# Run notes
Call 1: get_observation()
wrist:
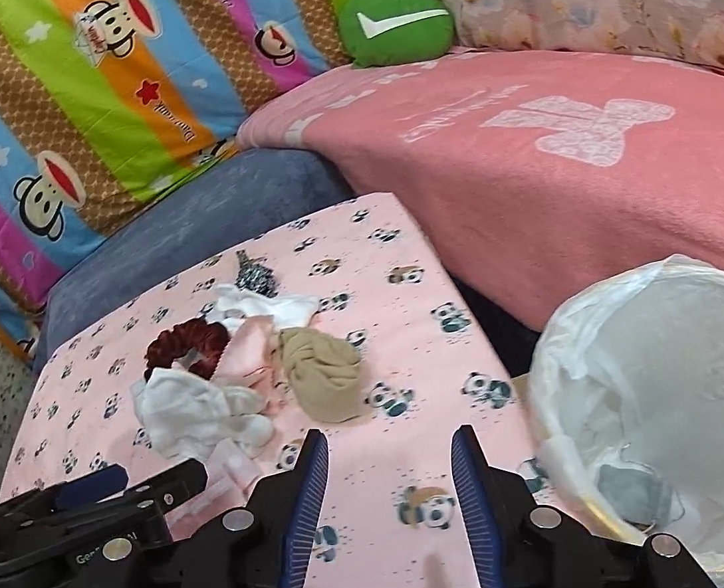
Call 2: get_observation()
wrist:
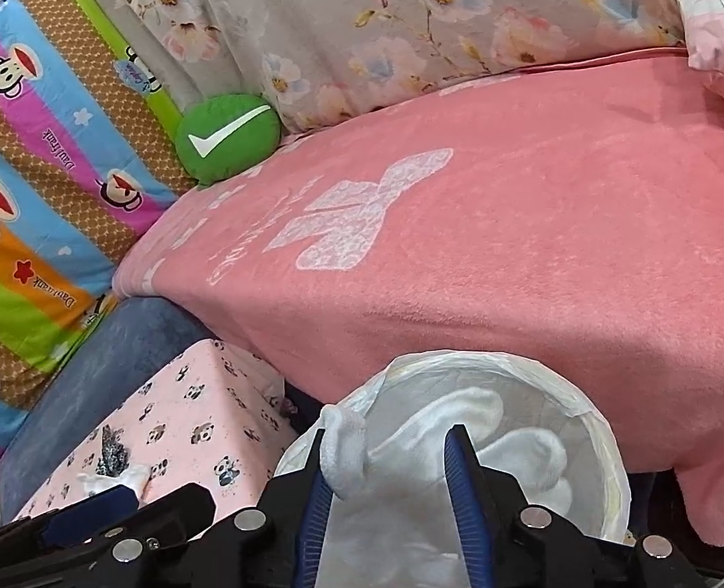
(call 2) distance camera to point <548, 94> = 57.8cm.
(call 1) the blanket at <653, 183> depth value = 32.3cm.
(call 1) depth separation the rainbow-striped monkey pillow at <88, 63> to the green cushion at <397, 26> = 34.6cm.
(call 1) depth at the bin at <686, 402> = 31.7cm.
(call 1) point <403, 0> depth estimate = 104.6cm.
